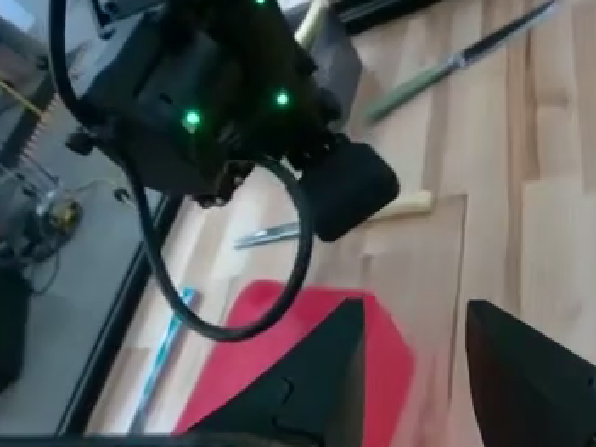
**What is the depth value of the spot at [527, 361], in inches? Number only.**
2.9

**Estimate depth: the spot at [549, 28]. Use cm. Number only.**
47.0

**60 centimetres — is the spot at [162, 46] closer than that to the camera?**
yes

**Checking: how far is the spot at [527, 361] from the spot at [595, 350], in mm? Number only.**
268

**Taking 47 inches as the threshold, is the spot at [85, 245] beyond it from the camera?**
yes

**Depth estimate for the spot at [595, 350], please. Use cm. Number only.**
29.7

